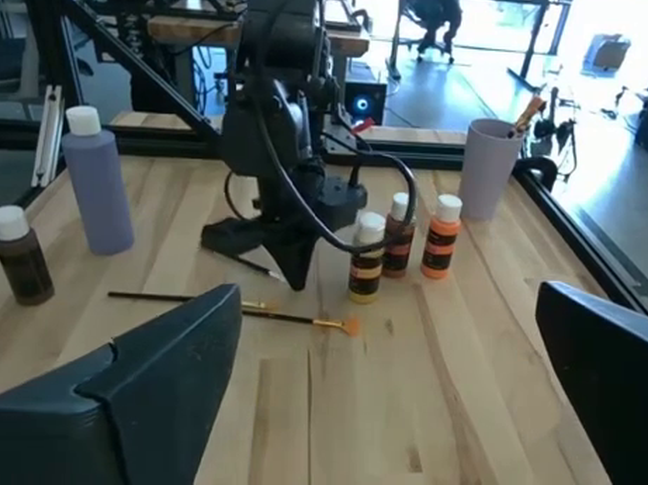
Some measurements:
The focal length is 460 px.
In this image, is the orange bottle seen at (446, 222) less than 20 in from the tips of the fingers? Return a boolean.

True

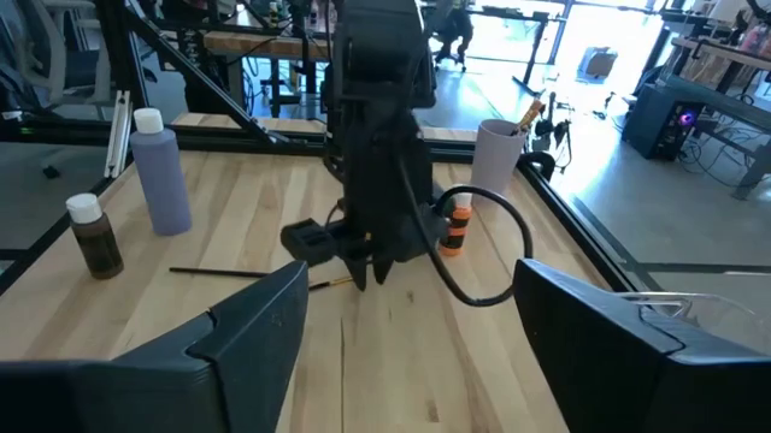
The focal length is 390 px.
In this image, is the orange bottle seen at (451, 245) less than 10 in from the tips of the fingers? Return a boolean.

False

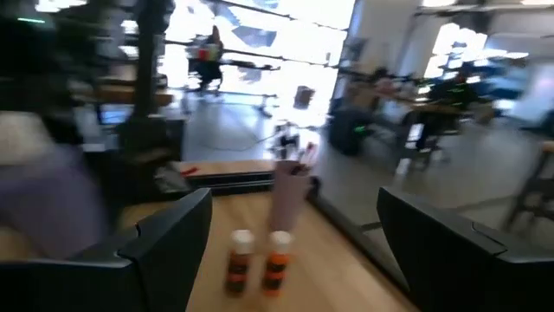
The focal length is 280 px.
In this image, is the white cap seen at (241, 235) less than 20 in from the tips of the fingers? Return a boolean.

True

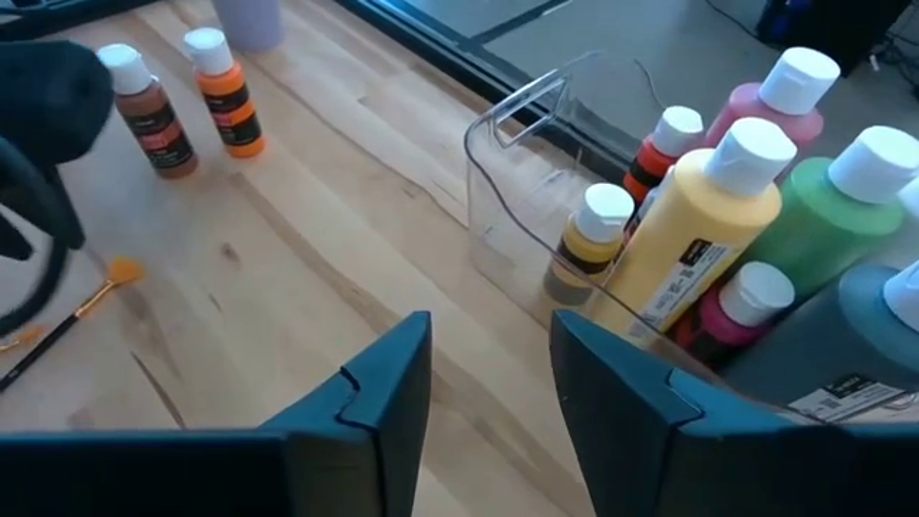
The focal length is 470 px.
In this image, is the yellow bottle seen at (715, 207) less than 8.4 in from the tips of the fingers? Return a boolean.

True

